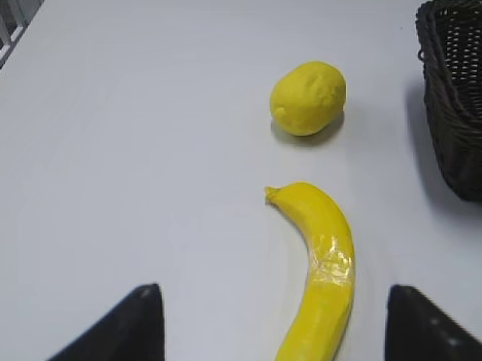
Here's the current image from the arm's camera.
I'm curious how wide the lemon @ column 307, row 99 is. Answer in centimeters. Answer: Approx. 7.4 cm
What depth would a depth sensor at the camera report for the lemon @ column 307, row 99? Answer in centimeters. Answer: Approx. 43.9 cm
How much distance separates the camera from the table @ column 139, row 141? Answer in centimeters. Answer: Approx. 47.4 cm
